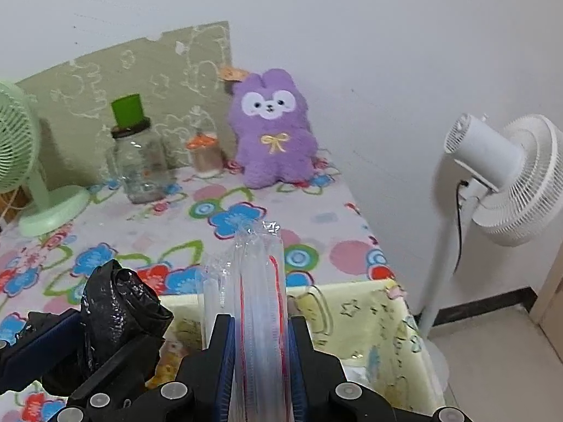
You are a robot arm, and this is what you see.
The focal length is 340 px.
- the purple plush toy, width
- 12.6cm
